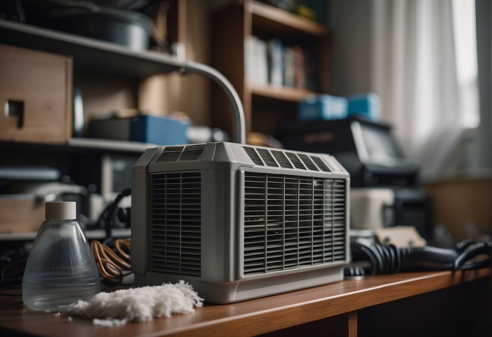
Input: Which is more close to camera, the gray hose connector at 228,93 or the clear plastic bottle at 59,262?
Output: clear plastic bottle
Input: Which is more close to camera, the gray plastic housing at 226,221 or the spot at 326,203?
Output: gray plastic housing at 226,221
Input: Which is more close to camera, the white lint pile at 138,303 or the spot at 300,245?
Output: white lint pile at 138,303
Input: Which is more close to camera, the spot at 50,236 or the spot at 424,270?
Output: spot at 50,236
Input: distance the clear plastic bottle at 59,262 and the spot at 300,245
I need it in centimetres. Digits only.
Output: 41.1
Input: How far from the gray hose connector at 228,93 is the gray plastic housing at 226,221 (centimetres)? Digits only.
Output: 36.0
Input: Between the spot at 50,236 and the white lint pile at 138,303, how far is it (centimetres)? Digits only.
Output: 19.7
